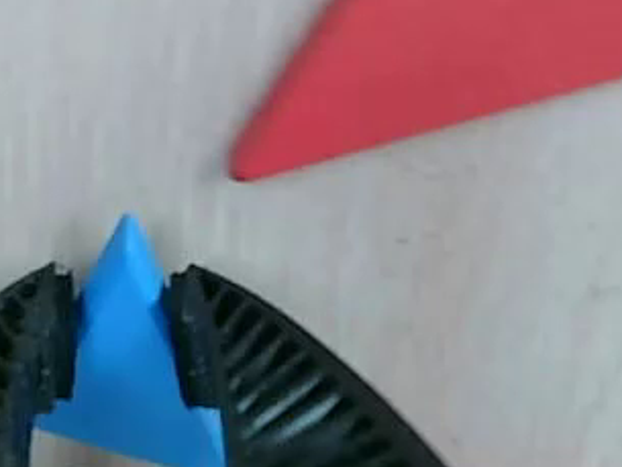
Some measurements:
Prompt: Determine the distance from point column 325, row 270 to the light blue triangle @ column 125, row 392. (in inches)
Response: 1.4 inches

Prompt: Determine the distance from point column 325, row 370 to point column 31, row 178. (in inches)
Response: 1.9 inches

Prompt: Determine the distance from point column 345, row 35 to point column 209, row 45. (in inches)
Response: 0.7 inches

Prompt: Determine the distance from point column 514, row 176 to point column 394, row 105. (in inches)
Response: 1.0 inches

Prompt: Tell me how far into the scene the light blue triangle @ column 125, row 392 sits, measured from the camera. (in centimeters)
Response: 12.4 centimeters

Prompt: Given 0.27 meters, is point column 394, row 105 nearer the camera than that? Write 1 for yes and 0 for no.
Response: 1

